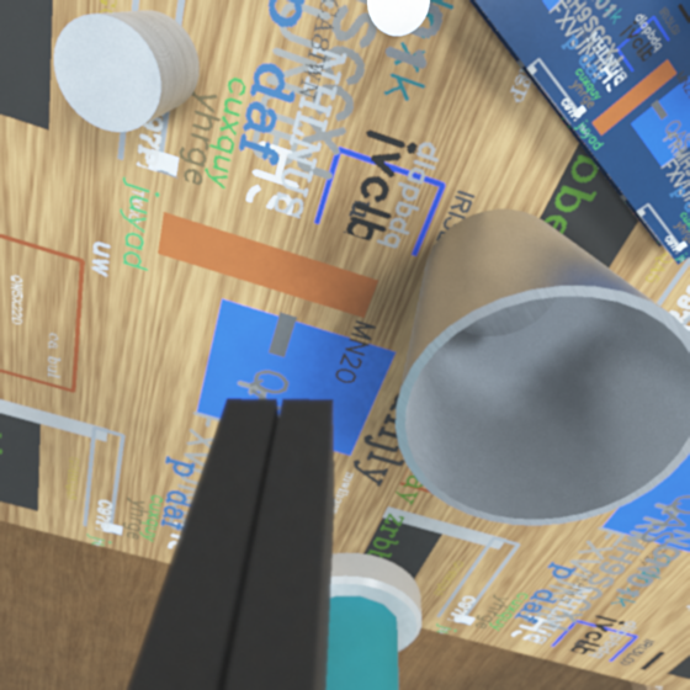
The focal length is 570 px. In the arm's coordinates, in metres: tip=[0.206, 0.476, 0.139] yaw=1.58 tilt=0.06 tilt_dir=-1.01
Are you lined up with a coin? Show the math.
Coin: pixel (398, 15)
Where the gripper would land: (353, 152)
Gap right in the picture ≈ 0.016 m
Gap up in the picture ≈ 0.048 m
Picture right, in the arm's axes = (cos(yaw), sin(yaw)) = (cos(1.58), sin(1.58)) = (-0.009, 1.000)
Picture up, in the arm's axes = (-sin(yaw), cos(yaw)) = (-1.000, -0.009)
Move = gap right * picture right + gap up * picture up = 0.016 * (-0.009, 1.000) + 0.048 * (-1.000, -0.009) = (-0.048, 0.016) m
Goal = tip + move = (0.206, 0.476) + (-0.048, 0.016) = (0.158, 0.492) m
Distance to move = sqrt((-0.048)^2 + 0.016^2) = 0.051 m
Lined up (within 0.02 m)? 0.051 >= 0.02, so no
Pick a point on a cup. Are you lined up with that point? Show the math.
Cup: pixel (539, 377)
Where the gripper would land: (353, 152)
Gap right in the picture ≈ 0.080 m
Gap up in the picture ≈ -0.083 m
Picture right, in the arm's axes = (cos(yaw), sin(yaw)) = (cos(1.58), sin(1.58)) = (-0.009, 1.000)
Picture up, in the arm's axes = (-sin(yaw), cos(yaw)) = (-1.000, -0.009)
Move = gap right * picture right + gap up * picture up = 0.080 * (-0.009, 1.000) + (-0.083) * (-1.000, -0.009) = (0.082, 0.081) m
Goal = tip + move = (0.206, 0.476) + (0.082, 0.081) = (0.288, 0.557) m
Distance to move = sqrt(0.082^2 + 0.081^2) = 0.115 m
Lined up (within 0.02 m)? 0.115 >= 0.02, so no
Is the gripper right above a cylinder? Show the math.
Cylinder: pixel (125, 67)
Where the gripper would land: (353, 152)
Gap right in the picture ≈ -0.070 m
Gap up in the picture ≈ 0.036 m
Picture right, in the arm's axes = (cos(yaw), sin(yaw)) = (cos(1.58), sin(1.58)) = (-0.009, 1.000)
Picture up, in the arm's axes = (-sin(yaw), cos(yaw)) = (-1.000, -0.009)
Move = gap right * picture right + gap up * picture up = -0.070 * (-0.009, 1.000) + 0.036 * (-1.000, -0.009) = (-0.035, -0.070) m
Goal = tip + move = (0.206, 0.476) + (-0.035, -0.070) = (0.171, 0.406) m
Distance to move = sqrt((-0.035)^2 + (-0.070)^2) = 0.078 m
Lined up (within 0.02 m)? 0.078 >= 0.02, so no
